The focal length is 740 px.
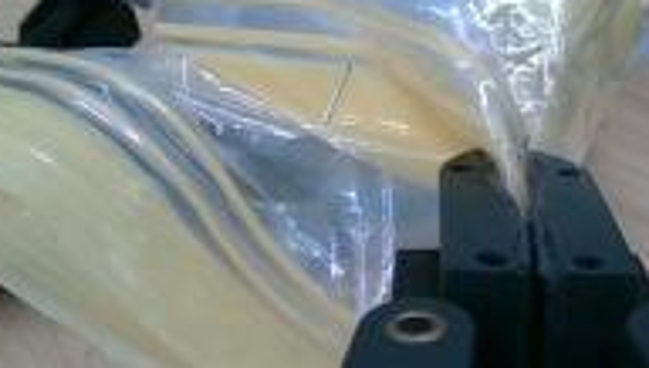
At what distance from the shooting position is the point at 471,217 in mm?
91

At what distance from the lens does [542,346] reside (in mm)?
81

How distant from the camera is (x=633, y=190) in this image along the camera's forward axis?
0.38 m

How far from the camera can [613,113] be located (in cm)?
43.1

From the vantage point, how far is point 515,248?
0.275ft

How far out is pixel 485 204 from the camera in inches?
3.70

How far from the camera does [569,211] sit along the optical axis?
3.53 inches

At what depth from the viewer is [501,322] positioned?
7.9 cm

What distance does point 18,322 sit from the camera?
372 mm
